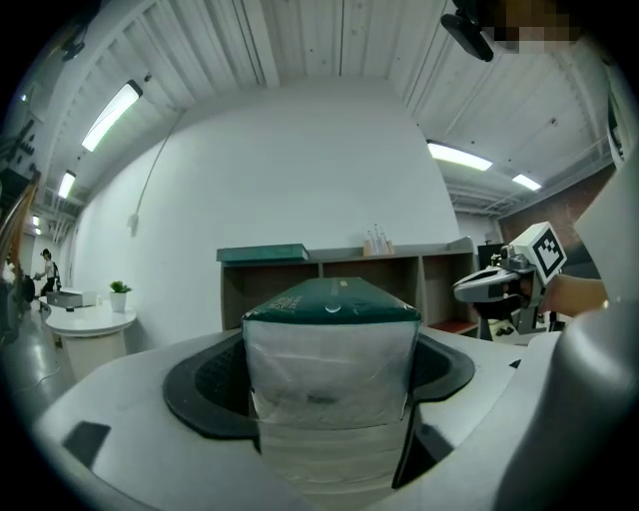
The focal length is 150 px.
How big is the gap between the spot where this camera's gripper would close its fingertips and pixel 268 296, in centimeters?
48.7

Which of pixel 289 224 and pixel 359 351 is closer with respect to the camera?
pixel 359 351

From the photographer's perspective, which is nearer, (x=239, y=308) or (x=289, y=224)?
(x=239, y=308)

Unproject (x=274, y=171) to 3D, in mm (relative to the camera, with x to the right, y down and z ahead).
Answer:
(-226, -392, 634)

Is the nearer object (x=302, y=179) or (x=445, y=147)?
(x=302, y=179)

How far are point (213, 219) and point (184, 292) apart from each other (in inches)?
14.73

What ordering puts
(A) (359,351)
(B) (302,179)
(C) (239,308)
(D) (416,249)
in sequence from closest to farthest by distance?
(A) (359,351)
(C) (239,308)
(D) (416,249)
(B) (302,179)

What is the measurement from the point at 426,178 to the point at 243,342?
905 mm

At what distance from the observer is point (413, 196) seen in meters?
0.60

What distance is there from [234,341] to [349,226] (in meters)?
0.55

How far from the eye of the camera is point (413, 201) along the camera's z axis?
597 millimetres

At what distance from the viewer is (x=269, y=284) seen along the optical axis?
544 millimetres

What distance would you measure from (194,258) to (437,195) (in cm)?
119.7

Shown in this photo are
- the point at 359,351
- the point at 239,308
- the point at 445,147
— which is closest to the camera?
the point at 359,351

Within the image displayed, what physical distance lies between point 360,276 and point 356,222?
21.5 centimetres

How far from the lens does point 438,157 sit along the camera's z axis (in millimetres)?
1241

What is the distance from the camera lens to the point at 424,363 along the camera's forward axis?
6.8 cm

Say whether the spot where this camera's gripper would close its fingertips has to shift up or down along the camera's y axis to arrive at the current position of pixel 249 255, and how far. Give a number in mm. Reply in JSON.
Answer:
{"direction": "up", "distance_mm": 53}

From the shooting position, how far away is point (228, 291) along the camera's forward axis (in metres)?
0.44

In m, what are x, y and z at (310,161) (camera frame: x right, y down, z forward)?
(-0.058, -0.439, 0.638)

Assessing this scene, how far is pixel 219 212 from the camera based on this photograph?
60.6cm

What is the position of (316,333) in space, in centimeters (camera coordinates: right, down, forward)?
(-0.4, 4.5, 8.0)

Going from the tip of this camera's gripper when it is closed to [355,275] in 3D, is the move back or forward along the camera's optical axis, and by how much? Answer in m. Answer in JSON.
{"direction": "forward", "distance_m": 0.435}

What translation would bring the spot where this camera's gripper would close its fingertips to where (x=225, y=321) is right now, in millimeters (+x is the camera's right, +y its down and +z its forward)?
(-311, 157, 291)

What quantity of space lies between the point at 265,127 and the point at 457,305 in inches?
52.82

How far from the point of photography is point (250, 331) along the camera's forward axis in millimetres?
82

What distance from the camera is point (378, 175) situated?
0.62m
